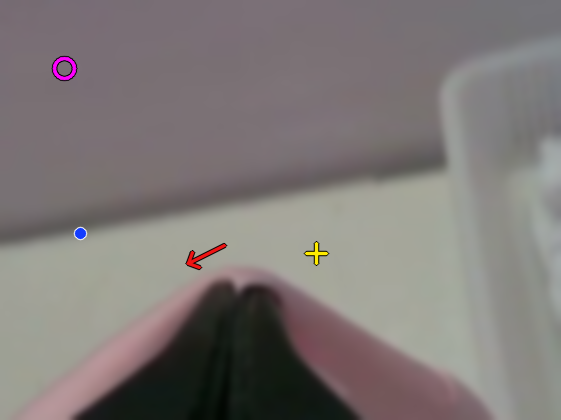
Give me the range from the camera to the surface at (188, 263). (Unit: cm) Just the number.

73.5

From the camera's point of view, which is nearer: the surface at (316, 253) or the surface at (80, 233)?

surface at (316, 253)

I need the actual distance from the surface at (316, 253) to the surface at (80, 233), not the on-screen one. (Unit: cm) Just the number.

25.8

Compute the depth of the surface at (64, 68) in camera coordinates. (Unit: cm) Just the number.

65.4

